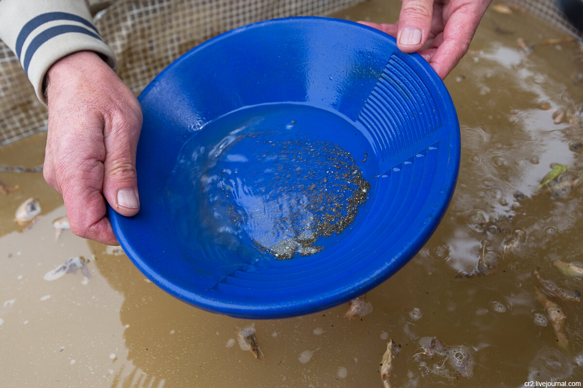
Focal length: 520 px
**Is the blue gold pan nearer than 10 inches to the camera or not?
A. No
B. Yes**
A.

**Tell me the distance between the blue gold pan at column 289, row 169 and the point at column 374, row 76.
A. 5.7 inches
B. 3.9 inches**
B.

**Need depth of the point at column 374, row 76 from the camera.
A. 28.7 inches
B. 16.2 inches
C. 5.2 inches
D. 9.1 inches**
B.

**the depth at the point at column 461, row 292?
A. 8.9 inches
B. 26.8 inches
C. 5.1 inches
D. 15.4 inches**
D.

